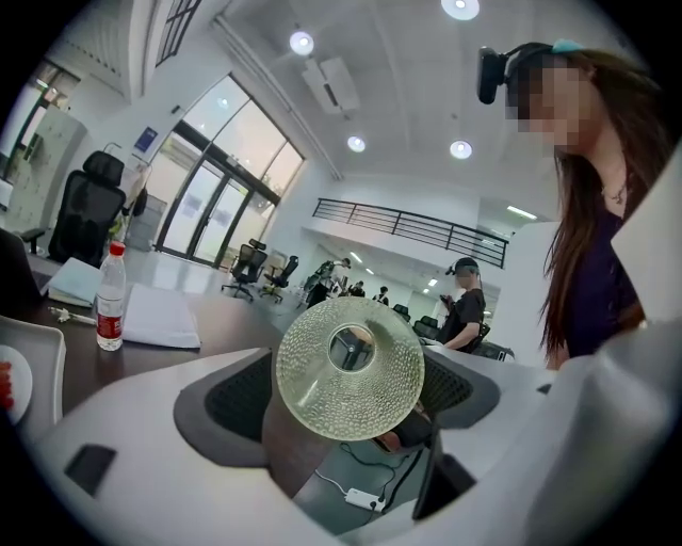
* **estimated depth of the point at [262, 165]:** 144.9 inches
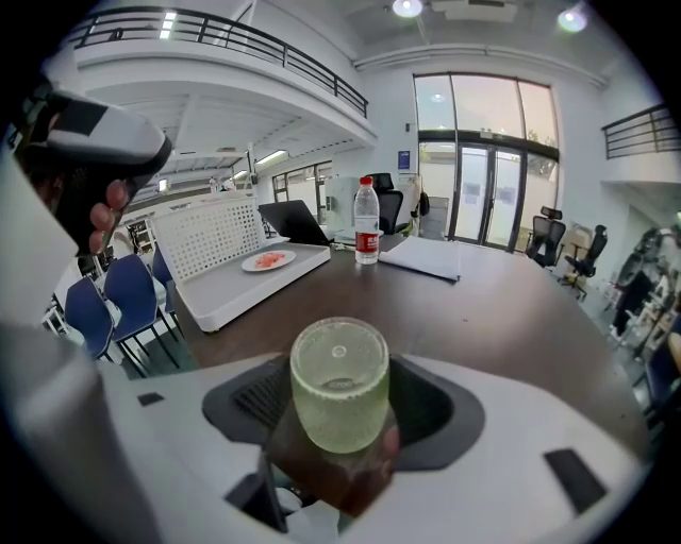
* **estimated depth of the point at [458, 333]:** 7.8 inches
